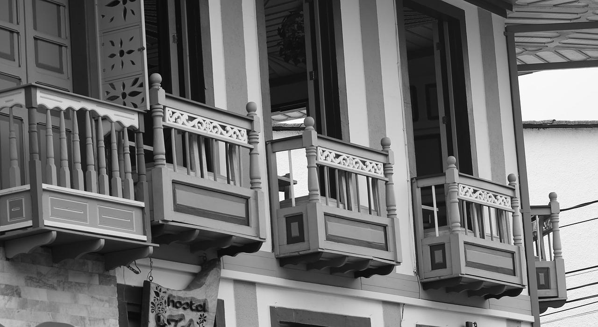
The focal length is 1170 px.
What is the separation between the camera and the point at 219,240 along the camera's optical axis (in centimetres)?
1002

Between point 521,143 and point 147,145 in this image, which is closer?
point 147,145

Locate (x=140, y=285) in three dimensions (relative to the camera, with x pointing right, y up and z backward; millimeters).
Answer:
(-1310, -1012, -9656)

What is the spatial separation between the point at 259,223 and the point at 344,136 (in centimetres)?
255

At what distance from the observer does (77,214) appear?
332 inches

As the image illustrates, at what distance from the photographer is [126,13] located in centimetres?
976

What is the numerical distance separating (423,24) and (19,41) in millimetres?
7613

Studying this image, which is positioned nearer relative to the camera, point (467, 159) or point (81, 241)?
point (81, 241)

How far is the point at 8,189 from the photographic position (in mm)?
8266

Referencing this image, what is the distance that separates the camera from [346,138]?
12.5 metres

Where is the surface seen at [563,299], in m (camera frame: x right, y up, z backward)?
(3.35, -1.72, -14.79)

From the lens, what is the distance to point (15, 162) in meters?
8.36

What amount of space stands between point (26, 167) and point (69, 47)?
1387 millimetres

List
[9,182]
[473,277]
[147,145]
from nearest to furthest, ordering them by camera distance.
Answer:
[9,182] < [147,145] < [473,277]

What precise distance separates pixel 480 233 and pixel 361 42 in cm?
255

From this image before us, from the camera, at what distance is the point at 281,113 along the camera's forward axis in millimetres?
18406

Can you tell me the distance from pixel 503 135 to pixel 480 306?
7.81 feet

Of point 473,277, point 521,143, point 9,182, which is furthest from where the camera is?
point 521,143

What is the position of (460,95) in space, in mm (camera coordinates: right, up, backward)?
(2017, 847, -14523)

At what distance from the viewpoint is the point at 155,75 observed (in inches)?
377

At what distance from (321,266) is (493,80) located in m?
4.76

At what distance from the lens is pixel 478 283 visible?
42.3 feet

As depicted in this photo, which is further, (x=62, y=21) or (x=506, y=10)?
(x=506, y=10)
